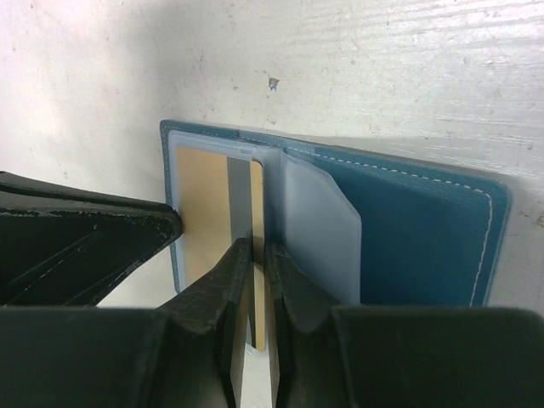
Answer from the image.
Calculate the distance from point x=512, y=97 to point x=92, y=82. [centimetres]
23.2 cm.

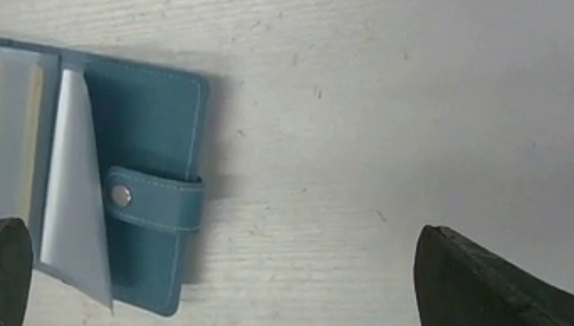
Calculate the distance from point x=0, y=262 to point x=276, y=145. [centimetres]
19.7 cm.

